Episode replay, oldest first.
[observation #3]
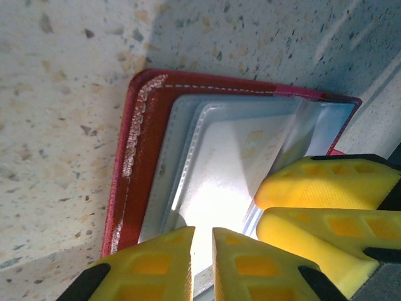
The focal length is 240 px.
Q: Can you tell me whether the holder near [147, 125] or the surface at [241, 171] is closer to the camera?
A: The holder near [147, 125]
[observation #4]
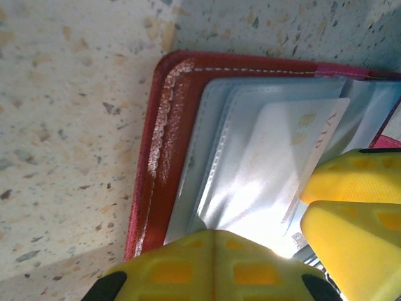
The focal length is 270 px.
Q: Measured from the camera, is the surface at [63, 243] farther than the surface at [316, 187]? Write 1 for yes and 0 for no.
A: 0
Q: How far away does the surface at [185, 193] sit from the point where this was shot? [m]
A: 0.075 m
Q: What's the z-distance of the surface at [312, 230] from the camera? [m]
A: 0.106 m
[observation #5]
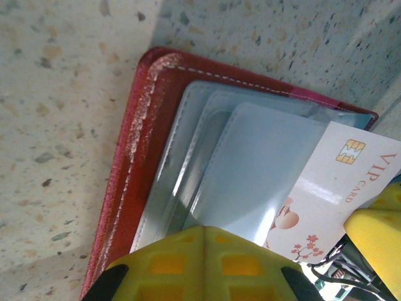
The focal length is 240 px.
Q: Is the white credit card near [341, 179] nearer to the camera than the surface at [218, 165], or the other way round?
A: The surface at [218, 165]
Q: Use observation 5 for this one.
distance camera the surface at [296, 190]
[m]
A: 0.117 m
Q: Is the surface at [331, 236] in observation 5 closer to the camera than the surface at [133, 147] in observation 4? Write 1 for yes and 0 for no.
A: 0
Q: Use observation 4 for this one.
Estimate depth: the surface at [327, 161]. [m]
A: 0.130 m
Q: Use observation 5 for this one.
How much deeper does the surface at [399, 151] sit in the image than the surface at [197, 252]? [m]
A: 0.037 m
